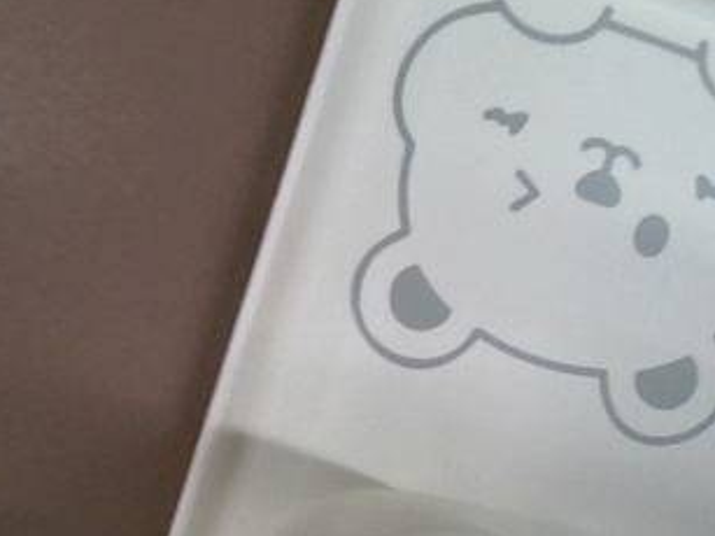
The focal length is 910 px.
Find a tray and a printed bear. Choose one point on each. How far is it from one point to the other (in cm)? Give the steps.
Tray: at (629, 287), depth ≈ 21.0 cm
Printed bear: at (604, 208), depth ≈ 20.7 cm
Offset in the image plane ≈ 1.9 cm
Depth offset = 21.0 - 20.7 = 0.3 cm
Total distance = √(offset in the image plane² + depth offset²) = √(1.9² + 0.3²) = 1.9 cm
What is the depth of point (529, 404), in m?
0.213
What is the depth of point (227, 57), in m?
0.203
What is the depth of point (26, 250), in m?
0.207
